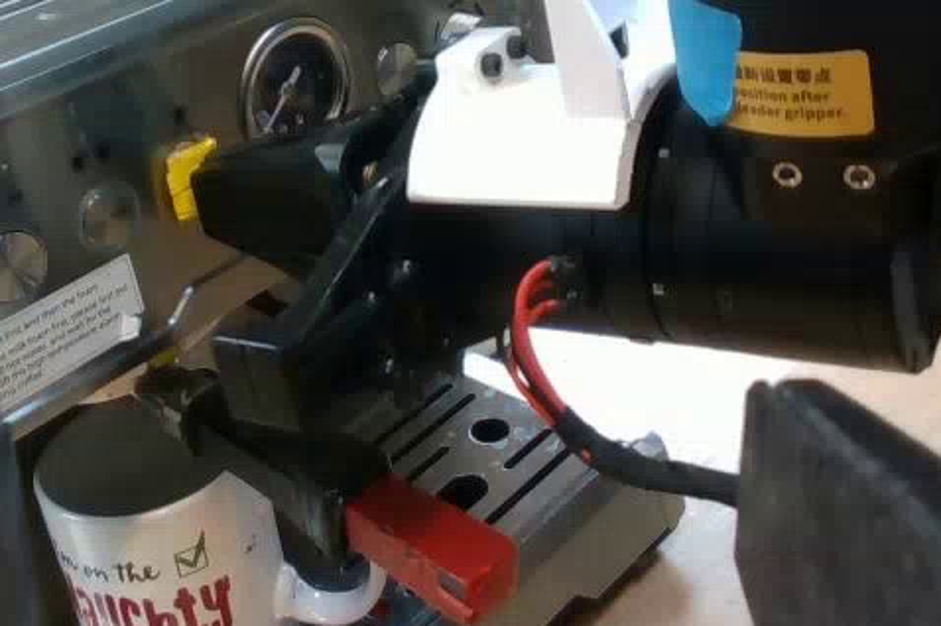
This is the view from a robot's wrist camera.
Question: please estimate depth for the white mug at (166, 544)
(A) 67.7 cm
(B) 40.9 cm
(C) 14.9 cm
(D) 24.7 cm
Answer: (B) 40.9 cm

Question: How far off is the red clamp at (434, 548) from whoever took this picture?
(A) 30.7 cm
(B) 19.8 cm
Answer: (A) 30.7 cm

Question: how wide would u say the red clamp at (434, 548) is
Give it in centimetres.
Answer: 2.4 cm

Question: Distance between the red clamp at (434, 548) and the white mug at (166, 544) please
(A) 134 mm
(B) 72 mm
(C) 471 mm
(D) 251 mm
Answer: (A) 134 mm

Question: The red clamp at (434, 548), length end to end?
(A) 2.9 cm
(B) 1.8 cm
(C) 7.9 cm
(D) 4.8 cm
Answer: (D) 4.8 cm

